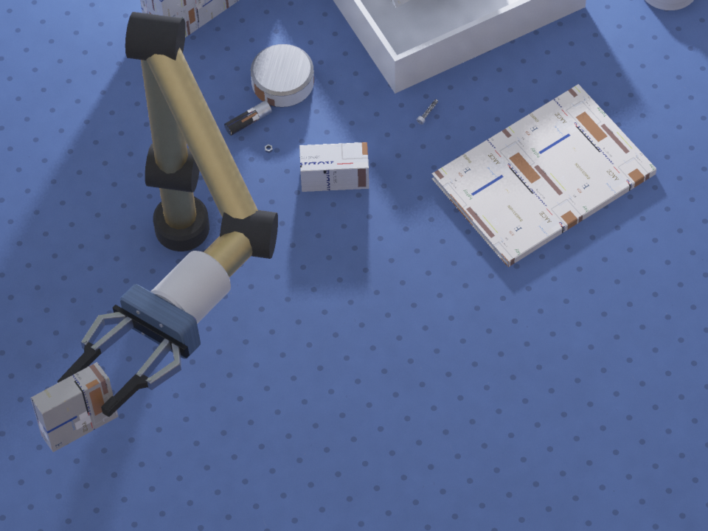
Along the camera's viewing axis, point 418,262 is 303 centimetres out.
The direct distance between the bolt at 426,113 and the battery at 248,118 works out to 24 centimetres.
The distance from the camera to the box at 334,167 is 304 centimetres.
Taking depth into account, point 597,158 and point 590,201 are 7 centimetres apart.
